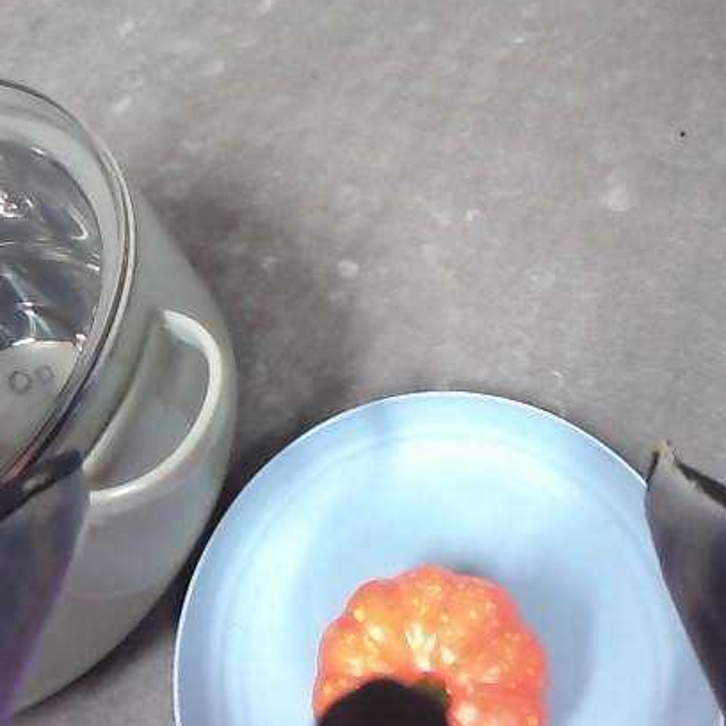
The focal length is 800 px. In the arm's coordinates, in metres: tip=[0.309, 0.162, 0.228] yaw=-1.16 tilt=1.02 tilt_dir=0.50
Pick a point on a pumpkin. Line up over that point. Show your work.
Pumpkin: pixel (436, 648)
Where the gripper would land: (427, 687)
Offset right in the image ≈ 0.004 m
Offset up in the image ≈ 0.011 m
Image right, in the arm's axes = (cos(yaw), sin(yaw)) = (cos(-1.16), sin(-1.16)) = (0.399, -0.917)
Image up, in the arm's axes = (-sin(yaw), cos(yaw)) = (0.917, 0.399)
Move = offset right × image right + offset up × image up = 0.004 × (0.399, -0.917) + 0.011 × (0.917, 0.399) = (0.012, 0.001) m
Goal = tip + move = (0.309, 0.162) + (0.012, 0.001) = (0.321, 0.163) m
Distance to move = √(0.012² + 0.001²) = 0.012 m
Lined up before moving (within 0.02 m)? 0.012 < 0.02, so yes
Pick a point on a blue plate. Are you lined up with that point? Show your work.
Blue plate: pixel (411, 479)
Where the gripper would land: (427, 687)
Offset right in the image ≈ -0.007 m
Offset up in the image ≈ 0.095 m
Image right, in the arm's axes = (cos(yaw), sin(yaw)) = (cos(-1.16), sin(-1.16)) = (0.399, -0.917)
Image up, in the arm's axes = (-sin(yaw), cos(yaw)) = (0.917, 0.399)
Move = offset right × image right + offset up × image up = -0.007 × (0.399, -0.917) + 0.095 × (0.917, 0.399) = (0.084, 0.044) m
Goal = tip + move = (0.309, 0.162) + (0.084, 0.044) = (0.393, 0.206) m
Distance to move = √(0.084² + 0.044²) = 0.095 m
Lined up (within 0.02 m)? 0.095 ≥ 0.02, so no
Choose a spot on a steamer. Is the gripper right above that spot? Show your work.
Steamer: pixel (152, 479)
Where the gripper would land: (427, 687)
Offset right in the image ≈ -0.077 m
Offset up in the image ≈ 0.046 m
Image right, in the arm's axes = (cos(yaw), sin(yaw)) = (cos(-1.16), sin(-1.16)) = (0.399, -0.917)
Image up, in the arm's axes = (-sin(yaw), cos(yaw)) = (0.917, 0.399)
Move = offset right × image right + offset up × image up = -0.077 × (0.399, -0.917) + 0.046 × (0.917, 0.399) = (0.011, 0.089) m
Goal = tip + move = (0.309, 0.162) + (0.011, 0.089) = (0.320, 0.251) m
Distance to move = √(0.011² + 0.089²) = 0.090 m
Lined up (within 0.02 m)? 0.090 ≥ 0.02, so no
